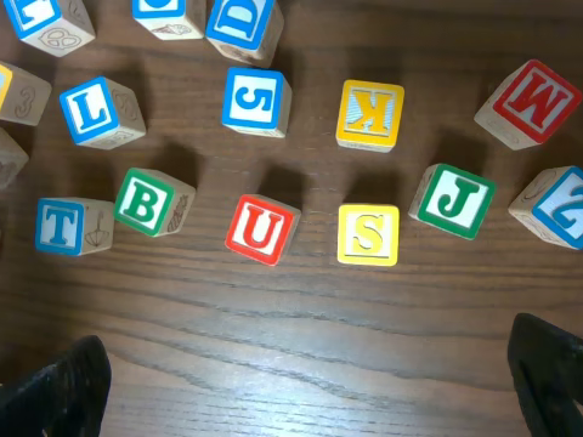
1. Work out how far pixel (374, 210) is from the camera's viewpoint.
Maybe 196 mm.
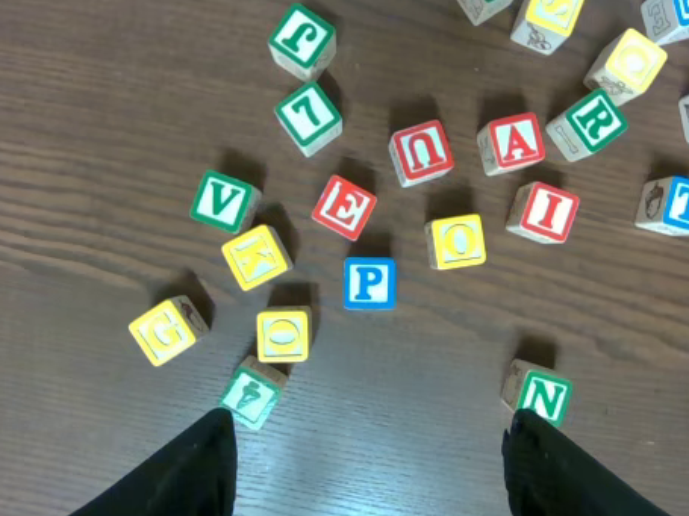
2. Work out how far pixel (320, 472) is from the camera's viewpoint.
Maybe 324 mm.
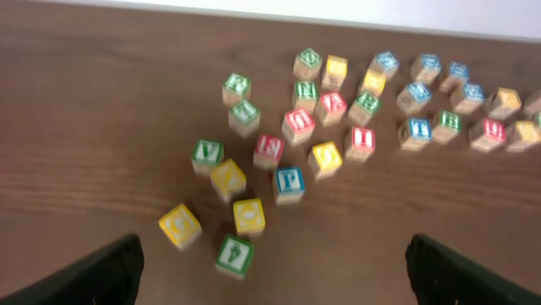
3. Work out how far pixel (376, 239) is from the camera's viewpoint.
Maybe 324 mm.
